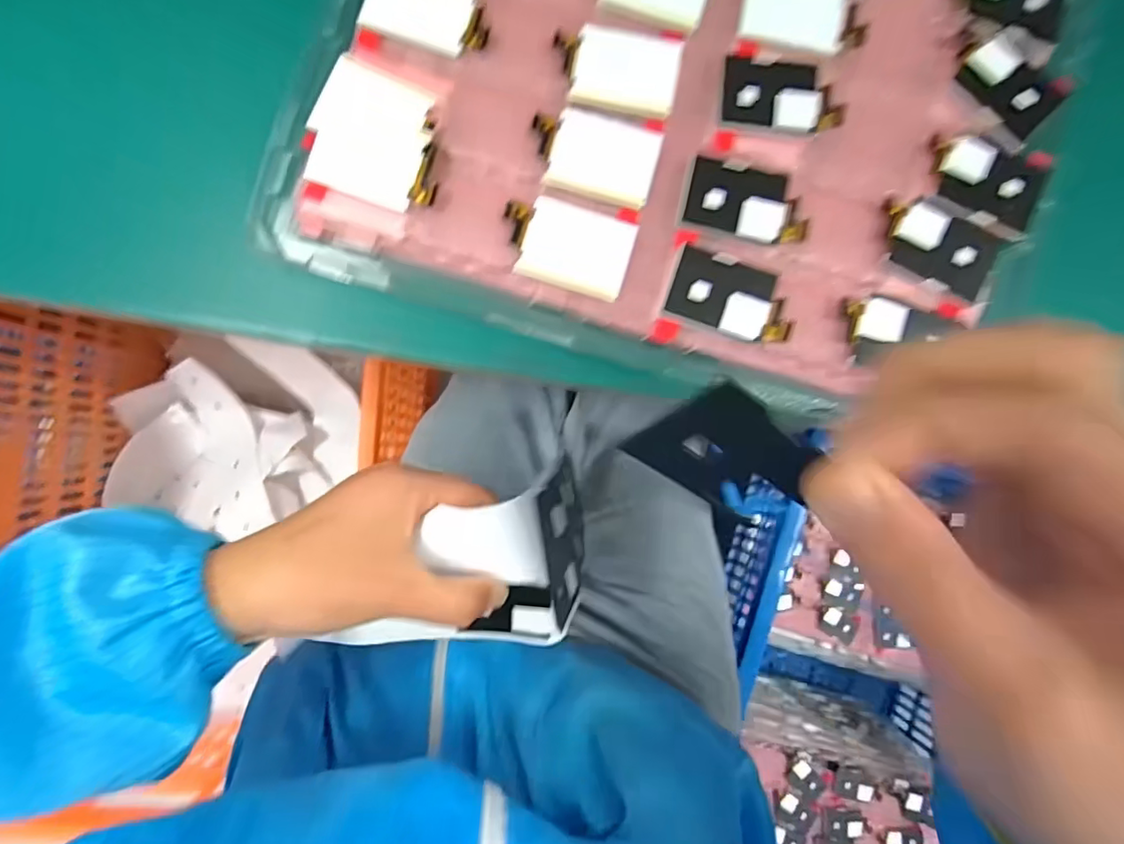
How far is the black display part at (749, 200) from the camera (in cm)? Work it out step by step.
Endpoints: (684, 202), (802, 229)
Actual size ≈ 5.6 cm
Size in the image = √((802 − 684)² + (229 − 202)²) = 121 px
Focal length ≈ 570 px
Depth = focal length × actual size / size in the image = 570 × 5.6 / 121 = 26.4 cm
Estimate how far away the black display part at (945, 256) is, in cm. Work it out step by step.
Endpoints: (890, 216), (993, 267)
Actual size ≈ 5.3 cm
Size in the image = √((993 − 890)² + (267 − 216)²) = 115 px
Depth = focal length × actual size / size in the image = 570 × 5.3 / 115 = 26.3 cm
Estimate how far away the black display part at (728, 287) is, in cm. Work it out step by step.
Endpoints: (670, 282), (778, 318)
Actual size ≈ 5.1 cm
Size in the image = √((778 − 670)² + (318 − 282)²) = 114 px
Depth = focal length × actual size / size in the image = 570 × 5.1 / 114 = 25.5 cm
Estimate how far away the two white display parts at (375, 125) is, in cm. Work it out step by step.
Endpoints: (390, 78), (346, 194)
Actual size ≈ 5.5 cm
Size in the image = √((390 − 346)² + (194 − 78)²) = 124 px
Depth = focal length × actual size / size in the image = 570 × 5.5 / 124 = 25.3 cm
